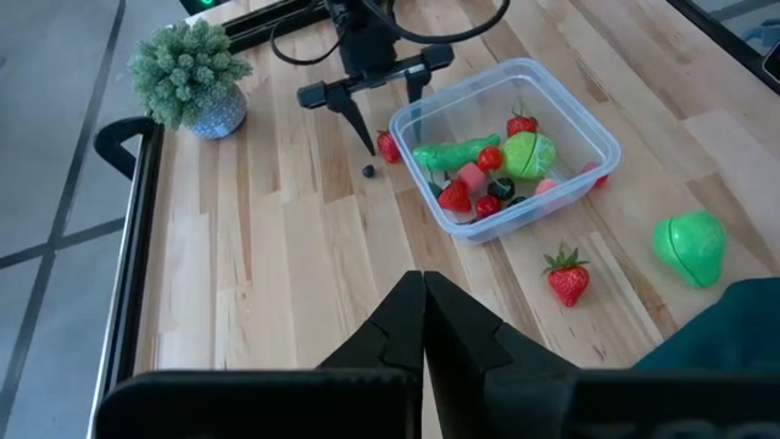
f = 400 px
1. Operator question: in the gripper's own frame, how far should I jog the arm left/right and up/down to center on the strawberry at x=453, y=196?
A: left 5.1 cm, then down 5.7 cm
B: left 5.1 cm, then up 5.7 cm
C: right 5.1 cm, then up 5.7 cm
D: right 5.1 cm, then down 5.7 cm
D
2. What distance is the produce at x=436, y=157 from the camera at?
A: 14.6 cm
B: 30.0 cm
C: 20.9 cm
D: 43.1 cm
D
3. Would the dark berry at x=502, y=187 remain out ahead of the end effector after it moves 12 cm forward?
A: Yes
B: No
A
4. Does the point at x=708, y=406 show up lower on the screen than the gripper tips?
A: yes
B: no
A
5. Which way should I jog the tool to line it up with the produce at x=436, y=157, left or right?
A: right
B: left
A
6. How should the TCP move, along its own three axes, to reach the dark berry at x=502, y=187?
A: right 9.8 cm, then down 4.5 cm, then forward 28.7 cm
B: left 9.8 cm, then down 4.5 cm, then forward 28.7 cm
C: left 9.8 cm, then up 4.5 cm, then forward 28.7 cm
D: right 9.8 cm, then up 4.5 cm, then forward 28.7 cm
A
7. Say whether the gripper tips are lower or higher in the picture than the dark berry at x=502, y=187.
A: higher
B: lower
B
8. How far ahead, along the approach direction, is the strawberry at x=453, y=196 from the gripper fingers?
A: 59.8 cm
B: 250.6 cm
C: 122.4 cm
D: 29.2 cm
D
